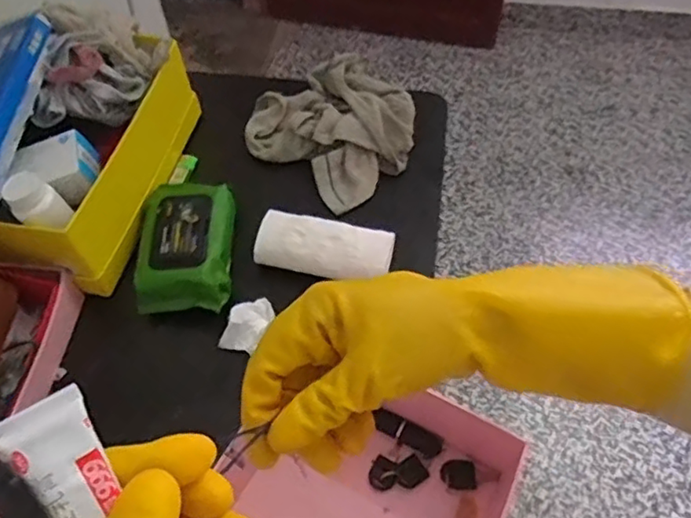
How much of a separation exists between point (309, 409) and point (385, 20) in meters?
2.173

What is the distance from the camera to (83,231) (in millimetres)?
611

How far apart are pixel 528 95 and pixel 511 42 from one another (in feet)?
0.806

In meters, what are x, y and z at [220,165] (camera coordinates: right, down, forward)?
(-0.162, -0.121, 0.788)

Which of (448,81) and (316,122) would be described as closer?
(316,122)

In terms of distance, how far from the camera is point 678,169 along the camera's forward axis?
1.698m

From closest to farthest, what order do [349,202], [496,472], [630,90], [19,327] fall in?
[496,472]
[19,327]
[349,202]
[630,90]

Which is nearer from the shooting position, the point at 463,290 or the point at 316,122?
the point at 463,290

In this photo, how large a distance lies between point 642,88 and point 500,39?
0.473 metres

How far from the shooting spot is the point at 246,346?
63.7 centimetres

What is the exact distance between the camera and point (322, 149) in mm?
767

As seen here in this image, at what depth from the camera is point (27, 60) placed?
2.085 feet

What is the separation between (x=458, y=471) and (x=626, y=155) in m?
1.460

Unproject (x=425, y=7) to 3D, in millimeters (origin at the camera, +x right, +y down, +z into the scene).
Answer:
(270, -845, 2050)

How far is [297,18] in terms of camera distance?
2.337 meters

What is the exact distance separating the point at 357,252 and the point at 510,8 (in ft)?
5.523

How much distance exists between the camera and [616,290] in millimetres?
297

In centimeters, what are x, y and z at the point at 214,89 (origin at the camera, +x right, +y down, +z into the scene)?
(-17.7, -23.0, 82.8)

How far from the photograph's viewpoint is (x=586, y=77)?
1901 mm

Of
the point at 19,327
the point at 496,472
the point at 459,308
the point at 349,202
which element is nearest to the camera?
the point at 459,308

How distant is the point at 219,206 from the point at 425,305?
451 millimetres

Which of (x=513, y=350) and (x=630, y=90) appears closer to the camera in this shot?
(x=513, y=350)

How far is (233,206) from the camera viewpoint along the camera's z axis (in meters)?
0.715
